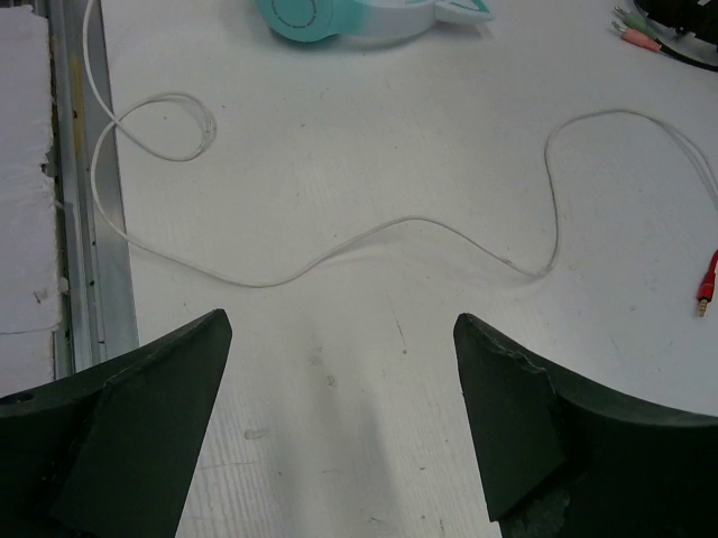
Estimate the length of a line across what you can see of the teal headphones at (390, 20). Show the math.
Physical span ≈ 18.0 cm
Edge pixels: (266, 20), (487, 20)
Span in pixels = 487 - 266 = 221 px
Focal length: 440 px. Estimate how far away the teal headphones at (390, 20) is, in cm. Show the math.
Depth = focal length · physical span / span in pixels = 440 · 18.0 / 221 = 35.8 cm
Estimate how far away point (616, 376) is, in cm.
27.2
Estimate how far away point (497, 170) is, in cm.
32.6
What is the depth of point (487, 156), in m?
0.330
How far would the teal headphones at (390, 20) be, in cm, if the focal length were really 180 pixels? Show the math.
Depth = focal length · physical span / span in pixels = 180 · 18.0 / 221 = 14.7 cm
